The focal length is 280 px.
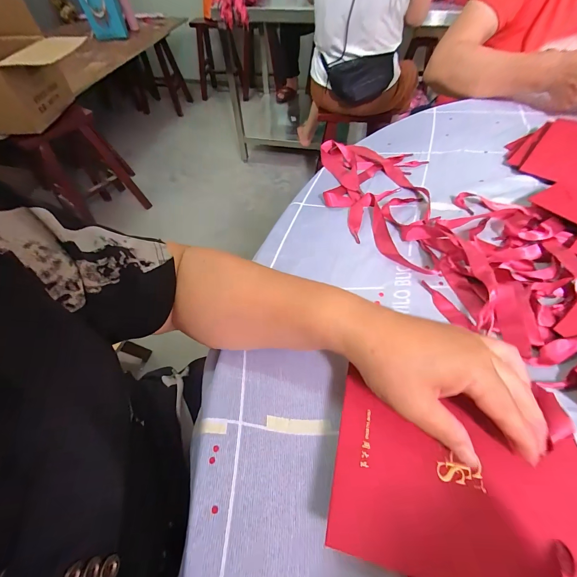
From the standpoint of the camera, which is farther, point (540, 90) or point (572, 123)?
point (540, 90)

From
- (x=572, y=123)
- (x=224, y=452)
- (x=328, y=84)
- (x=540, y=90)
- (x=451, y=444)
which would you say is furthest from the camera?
(x=328, y=84)

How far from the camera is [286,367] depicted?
279 mm

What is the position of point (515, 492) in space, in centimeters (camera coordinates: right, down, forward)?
(15.6, 14.0, 19.4)

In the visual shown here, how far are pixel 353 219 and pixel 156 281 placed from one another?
0.881 feet

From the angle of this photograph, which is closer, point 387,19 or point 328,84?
point 387,19

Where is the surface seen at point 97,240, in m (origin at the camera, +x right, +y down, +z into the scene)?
(-0.150, -0.037, 0.221)

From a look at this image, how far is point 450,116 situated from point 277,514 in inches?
28.38

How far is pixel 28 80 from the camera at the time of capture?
1.190 meters

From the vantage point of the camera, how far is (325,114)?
139.4 centimetres

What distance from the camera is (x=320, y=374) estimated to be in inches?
10.65

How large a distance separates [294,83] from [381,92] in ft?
4.549

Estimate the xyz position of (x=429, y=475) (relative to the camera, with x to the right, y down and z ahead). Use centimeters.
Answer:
(10.3, 13.6, 20.6)

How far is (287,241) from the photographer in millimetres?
399

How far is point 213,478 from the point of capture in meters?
0.231

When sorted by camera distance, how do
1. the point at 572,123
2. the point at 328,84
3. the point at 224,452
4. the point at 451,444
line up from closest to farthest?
the point at 451,444 → the point at 224,452 → the point at 572,123 → the point at 328,84

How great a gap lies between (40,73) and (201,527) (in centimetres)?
171.7

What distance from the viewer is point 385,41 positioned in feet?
3.504

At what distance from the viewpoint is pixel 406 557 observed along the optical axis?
7.07 inches

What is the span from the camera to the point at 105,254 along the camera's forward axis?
22.1 cm

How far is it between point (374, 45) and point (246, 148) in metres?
1.119

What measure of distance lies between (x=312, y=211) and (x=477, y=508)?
362mm
